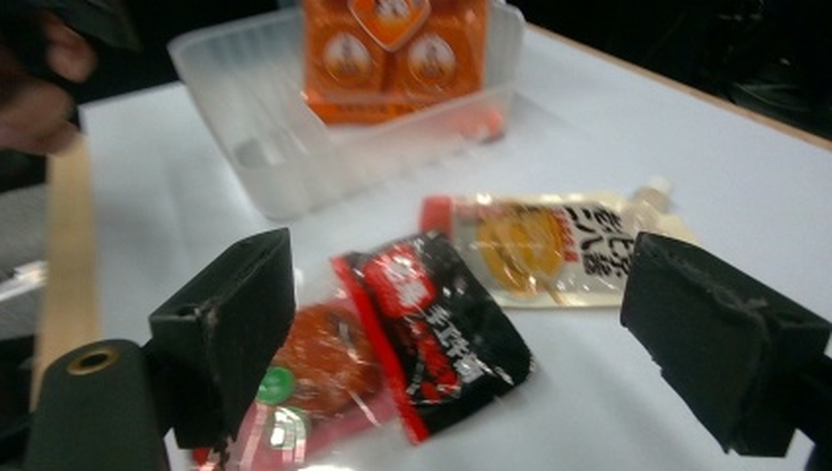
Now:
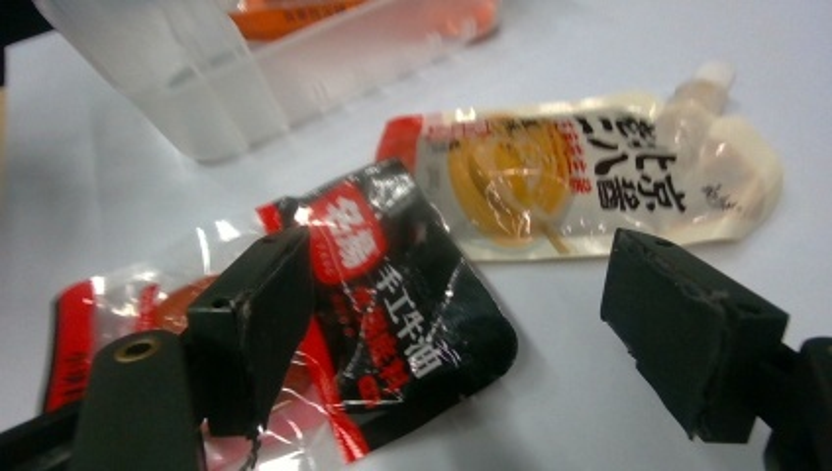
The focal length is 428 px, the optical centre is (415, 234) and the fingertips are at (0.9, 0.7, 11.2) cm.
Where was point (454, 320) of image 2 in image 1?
[490, 344]
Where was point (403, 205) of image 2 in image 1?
[446, 264]
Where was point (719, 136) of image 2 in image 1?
[663, 228]
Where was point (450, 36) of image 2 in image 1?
[468, 137]
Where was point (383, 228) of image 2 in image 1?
[432, 279]
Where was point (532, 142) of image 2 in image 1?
[536, 223]
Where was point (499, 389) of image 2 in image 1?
[517, 396]
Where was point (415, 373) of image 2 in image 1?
[463, 381]
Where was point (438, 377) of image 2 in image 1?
[481, 383]
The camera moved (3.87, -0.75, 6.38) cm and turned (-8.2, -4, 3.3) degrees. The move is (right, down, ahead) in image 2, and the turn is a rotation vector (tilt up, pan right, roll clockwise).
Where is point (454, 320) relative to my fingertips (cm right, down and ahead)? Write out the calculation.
In image 1: (490, 344)
Lens distortion: small
Without the rotation = (490, 344) rotated by (8.2, 4, -3.3) degrees = (523, 277)
Disparity in x = 523 − 454 = 69 px
Pixels from centre = 523 − 415 = 108 px
Depth = (focal length × move right − pixels from centre × move ahead) / disparity = (428 × 3.87 − 108 × 6.38) / 69 = (1656.36 − 689.04) / 69 = 967.32 / 69 = 14.0 cm
Right of the camera = (x − centre x) × depth / focal length = (454 − 415) × 14.0 / 428 = 1.3 cm
Down from the camera = (y − centre y) × depth / focal length = (320 − 234) × 14.0 / 428 = 2.8 cm
From the fingertips = (right, down, depth) − fingertips = (1.3, 2.8, 14.0) − (0.9, 0.7, 11.2) = (0.4, 2.1, 2.8) cm
Would the fingertips close on that exact spot? no
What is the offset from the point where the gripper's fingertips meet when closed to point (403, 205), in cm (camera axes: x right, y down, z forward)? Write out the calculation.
In image 1: (446, 264)
Lens distortion: small
Without the rotation = (446, 264) rotated by (8.2, 4, -3.3) degrees = (476, 200)
Disparity in x = 476 − 403 = 73 px
Pixels from centre = 476 − 415 = 61 px
Depth = (focal length × move right − pixels from centre × move ahead) / disparity = (428 × 3.87 − 61 × 6.38) / 73 = (1656.36 − 389.18) / 73 = 1267.18 / 73 = 17.4 cm
Right of the camera = (x − centre x) × depth / focal length = (403 − 415) × 17.4 / 428 = -0.5 cm
Down from the camera = (y − centre y) × depth / focal length = (205 − 234) × 17.4 / 428 = -1.2 cm
From the fingertips = (right, down, depth) − fingertips = (-0.5, -1.2, 17.4) − (0.9, 0.7, 11.2) = (-1.4, -1.9, 6.2) cm
Would the fingertips close on that exact spot? no
